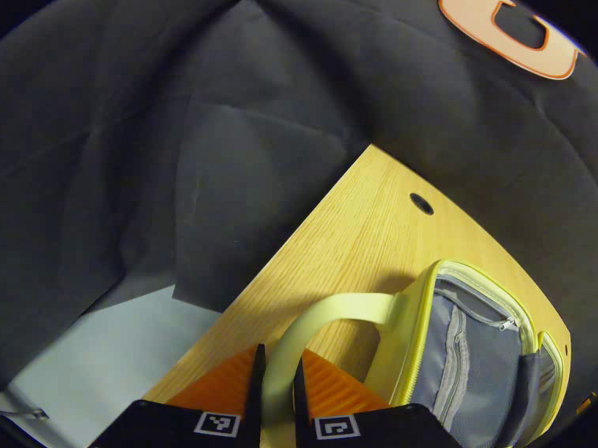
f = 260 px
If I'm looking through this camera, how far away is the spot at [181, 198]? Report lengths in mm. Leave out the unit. 656
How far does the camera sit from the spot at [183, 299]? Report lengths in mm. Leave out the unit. 925
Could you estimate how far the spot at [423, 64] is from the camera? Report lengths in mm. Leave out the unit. 328
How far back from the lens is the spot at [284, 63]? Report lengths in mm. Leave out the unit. 420
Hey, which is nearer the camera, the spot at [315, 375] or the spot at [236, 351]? spot at [315, 375]
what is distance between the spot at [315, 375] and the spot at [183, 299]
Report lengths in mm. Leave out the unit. 994
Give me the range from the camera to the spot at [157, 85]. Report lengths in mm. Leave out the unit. 397
